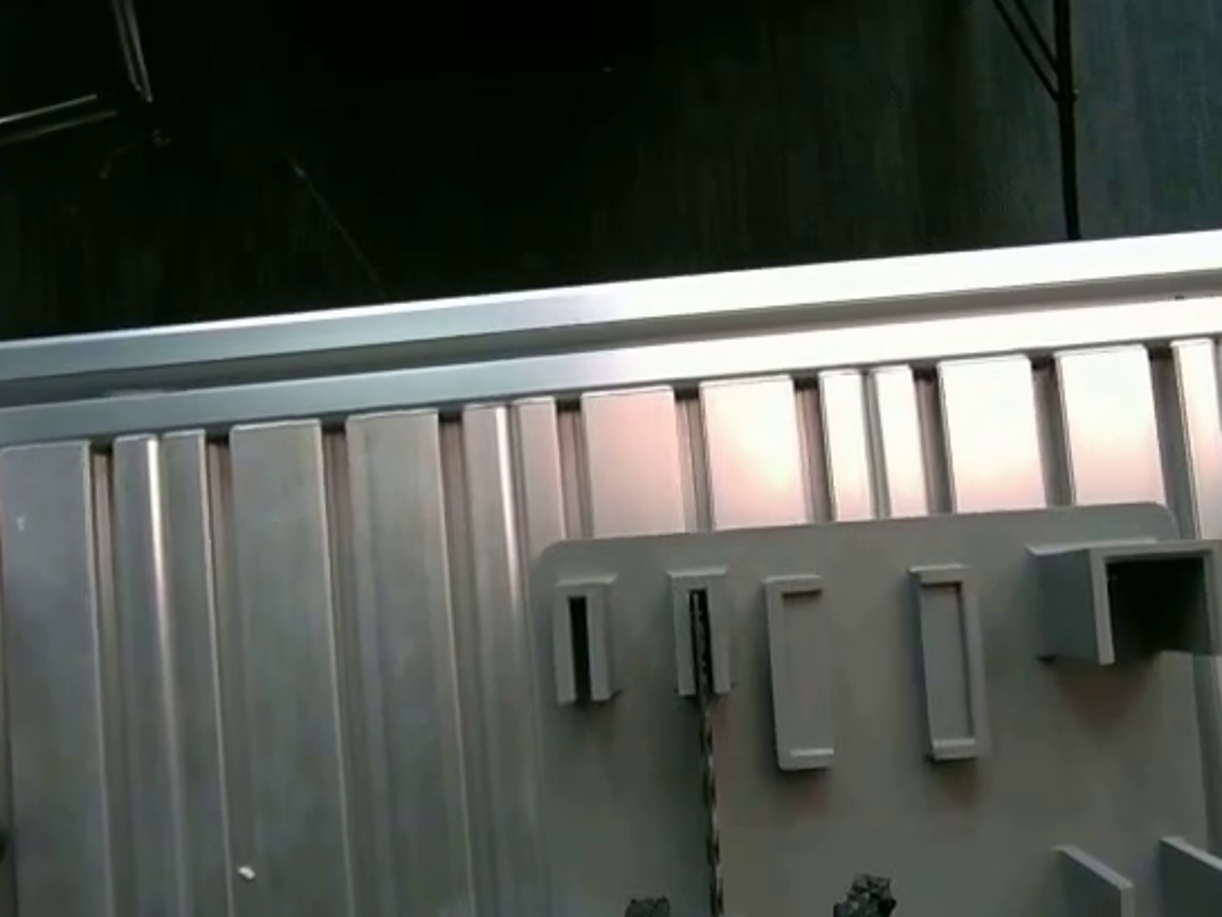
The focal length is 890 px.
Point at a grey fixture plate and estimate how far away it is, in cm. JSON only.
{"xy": [980, 857], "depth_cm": 28.0}
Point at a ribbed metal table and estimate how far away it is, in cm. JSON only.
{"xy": [288, 742], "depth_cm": 28.9}
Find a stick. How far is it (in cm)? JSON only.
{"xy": [715, 857], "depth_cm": 27.2}
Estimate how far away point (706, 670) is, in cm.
26.9
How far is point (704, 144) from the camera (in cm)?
114.3
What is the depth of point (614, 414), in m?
0.294
